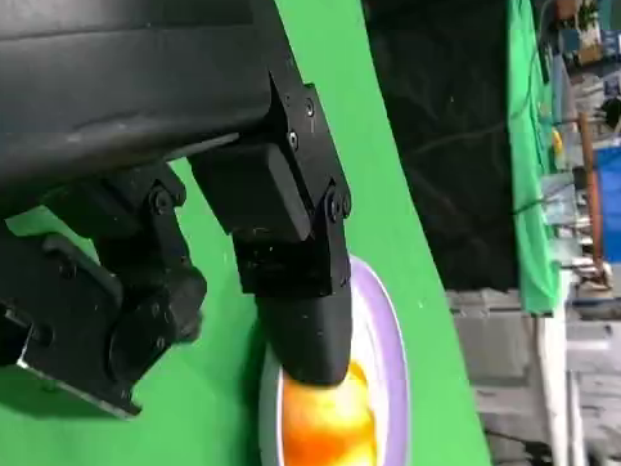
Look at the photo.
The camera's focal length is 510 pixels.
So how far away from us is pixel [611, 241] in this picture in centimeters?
106.9
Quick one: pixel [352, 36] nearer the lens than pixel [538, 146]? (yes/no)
Yes
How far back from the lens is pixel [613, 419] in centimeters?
527.5
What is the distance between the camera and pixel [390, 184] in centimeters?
51.5
